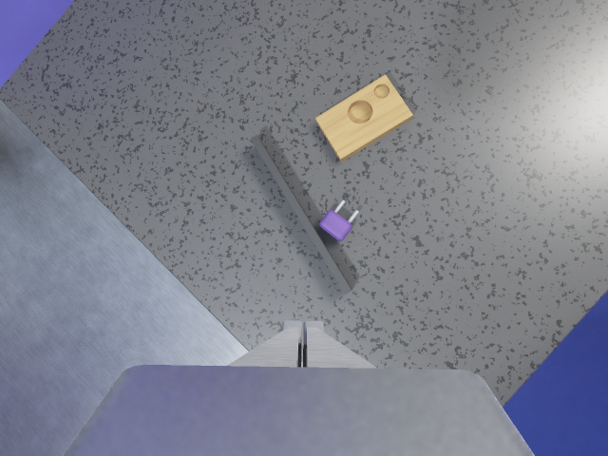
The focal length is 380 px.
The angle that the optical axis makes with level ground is 78°.
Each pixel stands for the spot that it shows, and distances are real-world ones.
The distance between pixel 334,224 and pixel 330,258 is 3.8 centimetres.
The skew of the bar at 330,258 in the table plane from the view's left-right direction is 59°.
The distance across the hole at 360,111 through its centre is 2.8 centimetres.
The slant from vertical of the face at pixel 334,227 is 88°.
